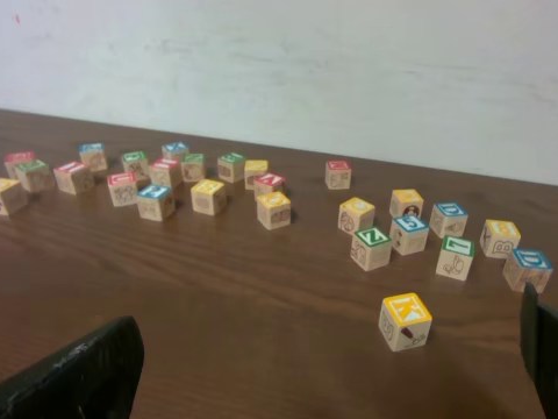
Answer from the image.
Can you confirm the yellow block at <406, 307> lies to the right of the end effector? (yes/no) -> Yes.
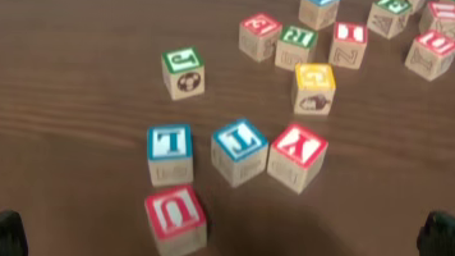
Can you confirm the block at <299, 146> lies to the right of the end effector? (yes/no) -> Yes.
